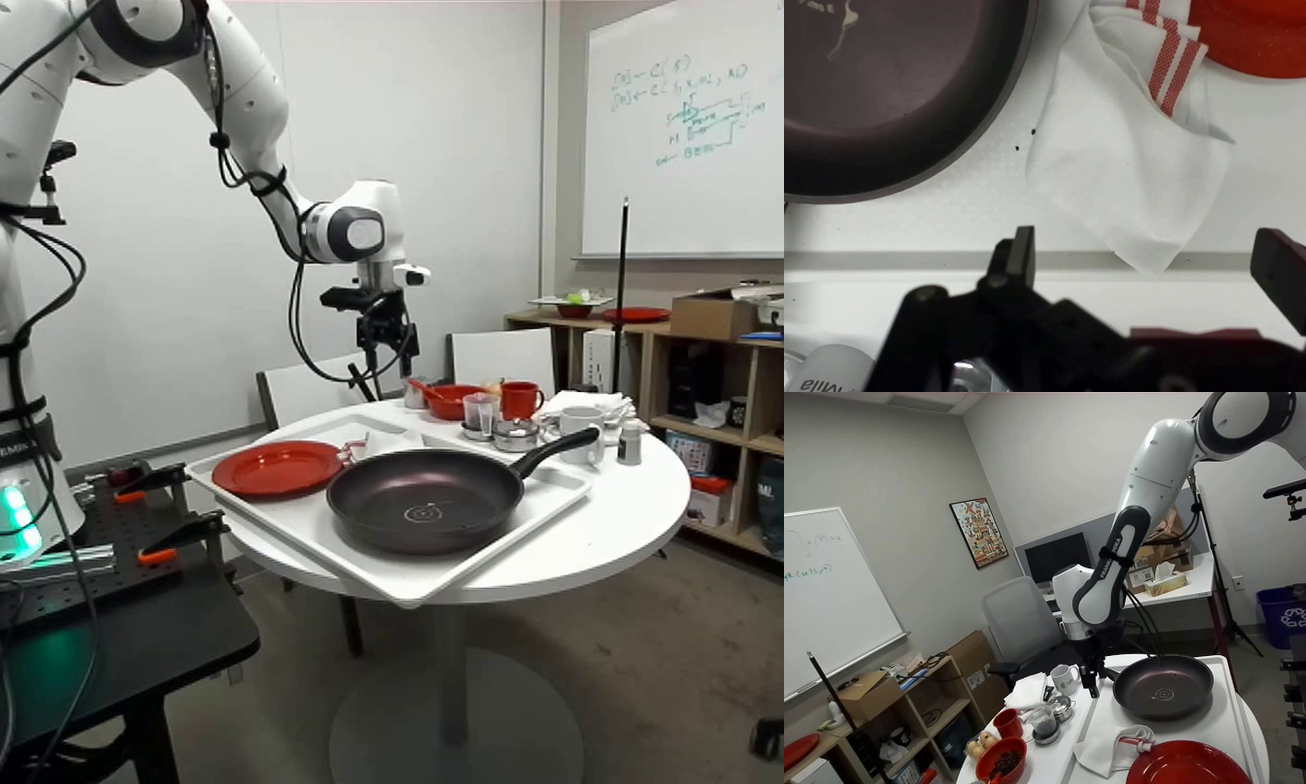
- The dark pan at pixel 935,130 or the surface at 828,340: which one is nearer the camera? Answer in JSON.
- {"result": "dark pan at pixel 935,130"}
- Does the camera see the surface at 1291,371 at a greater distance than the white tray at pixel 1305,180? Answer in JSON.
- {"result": false}
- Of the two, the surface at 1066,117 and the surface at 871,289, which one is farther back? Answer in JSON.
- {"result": "surface at 871,289"}
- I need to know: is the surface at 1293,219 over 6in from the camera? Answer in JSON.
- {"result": true}
